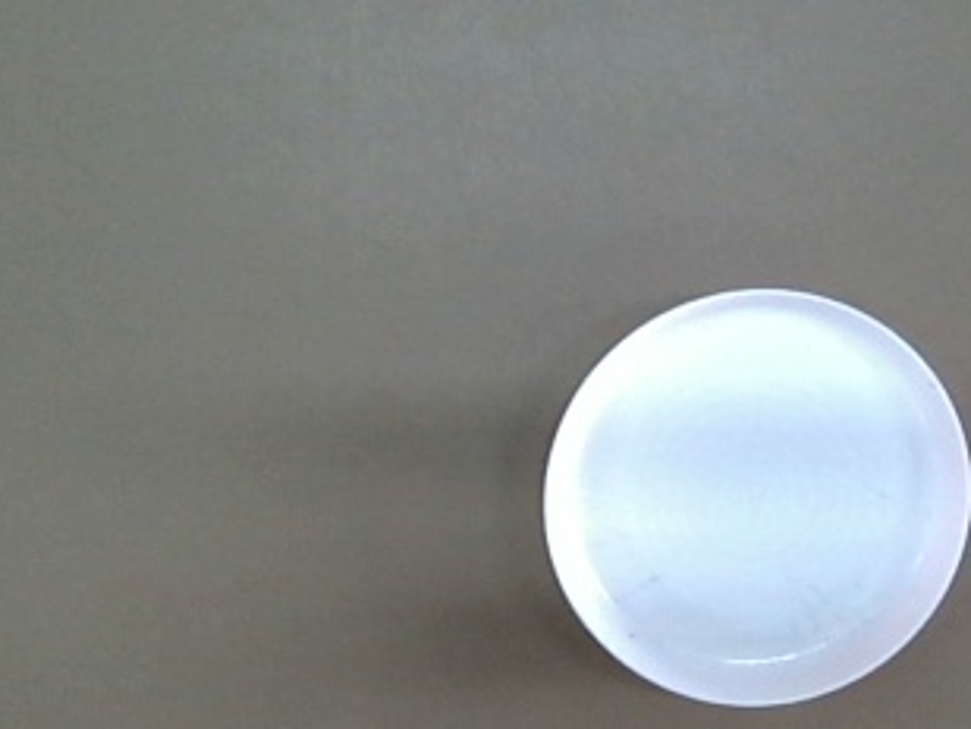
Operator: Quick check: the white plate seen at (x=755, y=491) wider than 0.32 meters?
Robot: no
